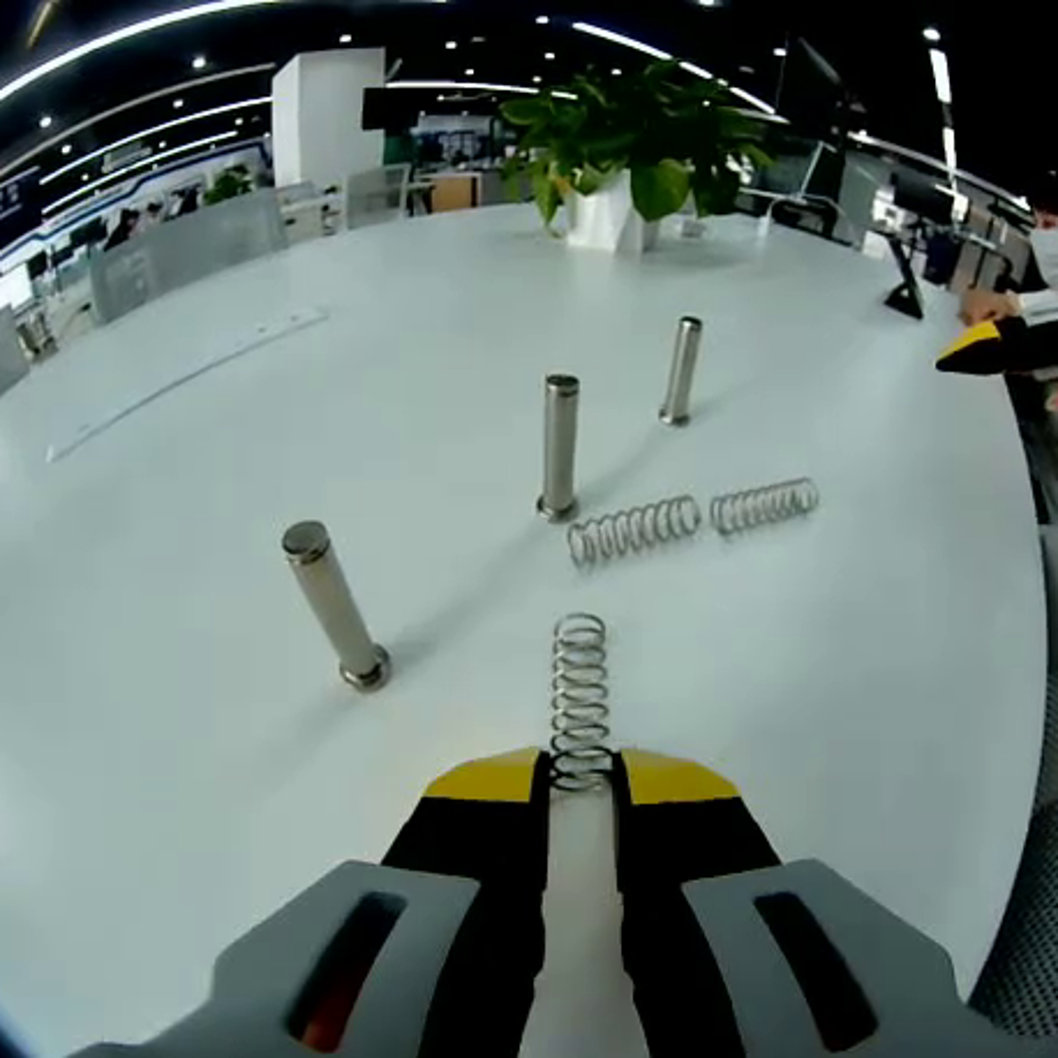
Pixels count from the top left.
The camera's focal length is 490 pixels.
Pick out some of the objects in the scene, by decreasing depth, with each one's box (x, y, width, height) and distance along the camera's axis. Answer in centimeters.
gray mesh chair: [344, 164, 67, 65]; 225.2 cm
green potted plant: [501, 60, 271, 192]; 44.3 cm
metal pin: [658, 316, 44, 111]; 24.9 cm
metal pin: [536, 374, 44, 148]; 15.7 cm
metal pin: [282, 522, 108, 171]; 9.9 cm

